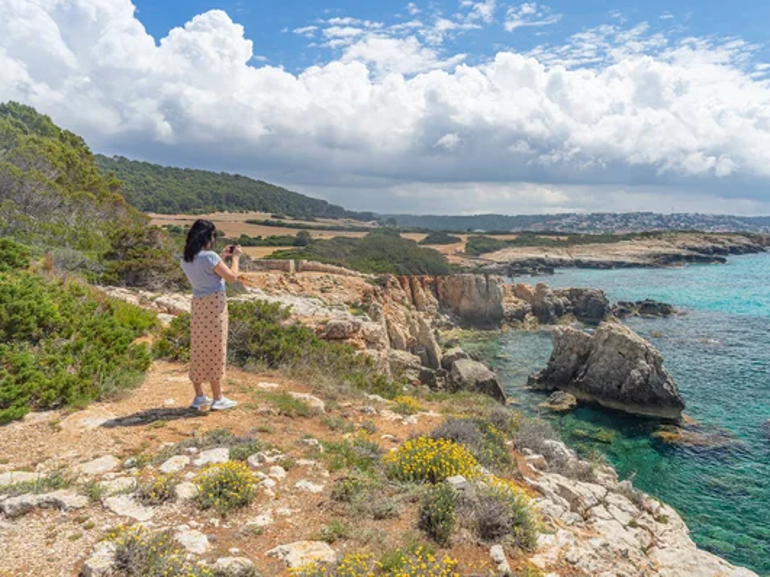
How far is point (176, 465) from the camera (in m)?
5.62
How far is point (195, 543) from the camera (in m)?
4.38
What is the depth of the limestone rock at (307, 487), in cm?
567.2
